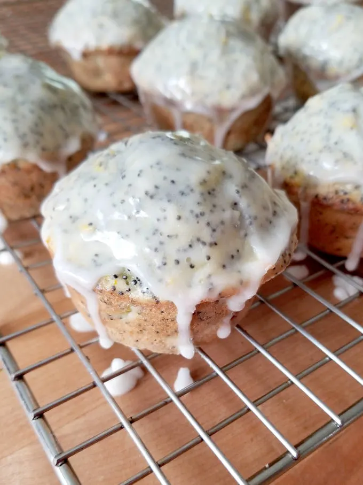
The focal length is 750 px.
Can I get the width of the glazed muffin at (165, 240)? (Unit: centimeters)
7.6
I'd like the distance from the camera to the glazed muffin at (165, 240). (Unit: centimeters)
22.4
